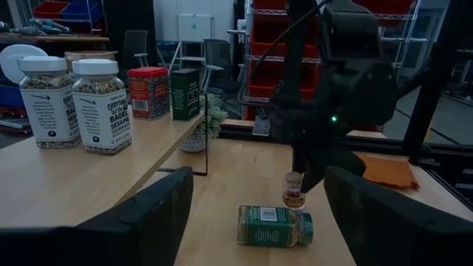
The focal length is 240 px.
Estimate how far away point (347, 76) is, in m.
0.290
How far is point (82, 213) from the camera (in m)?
0.191
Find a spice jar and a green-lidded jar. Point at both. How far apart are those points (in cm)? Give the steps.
Spice jar: at (293, 196), depth: about 38.5 cm
Green-lidded jar: at (271, 226), depth: about 33.3 cm
Gap in the image plane: about 5.1 cm
Depth gap = 38.5 - 33.3 = 5.2 cm
Distance = sqrt(gap in the image plane^2 + depth gap^2) = sqrt(5.1^2 + 5.2^2) = 7.3 cm
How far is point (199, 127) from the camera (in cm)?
57.3
